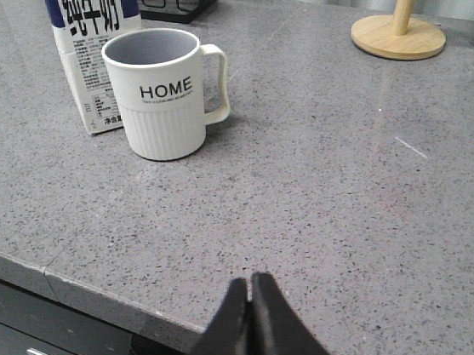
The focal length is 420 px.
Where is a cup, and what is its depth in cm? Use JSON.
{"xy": [154, 67], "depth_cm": 33.0}
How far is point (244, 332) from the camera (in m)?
0.087
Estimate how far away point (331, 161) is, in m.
0.393
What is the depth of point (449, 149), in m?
0.405
